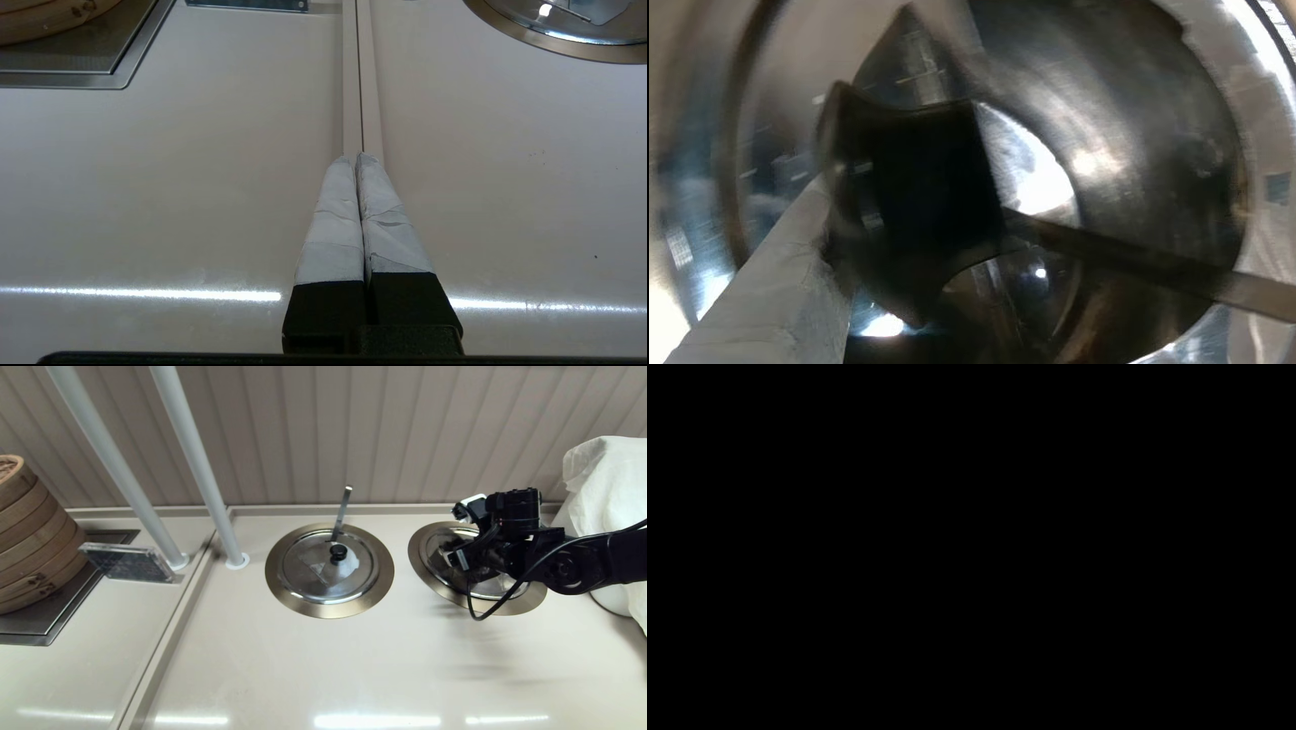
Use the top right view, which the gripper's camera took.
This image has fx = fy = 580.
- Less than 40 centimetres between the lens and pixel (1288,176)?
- Yes.
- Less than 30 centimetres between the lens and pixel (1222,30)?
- Yes.
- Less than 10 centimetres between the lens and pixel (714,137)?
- No.
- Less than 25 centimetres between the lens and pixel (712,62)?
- Yes.
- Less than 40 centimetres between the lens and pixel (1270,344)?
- Yes.
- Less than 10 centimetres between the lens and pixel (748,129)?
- No.
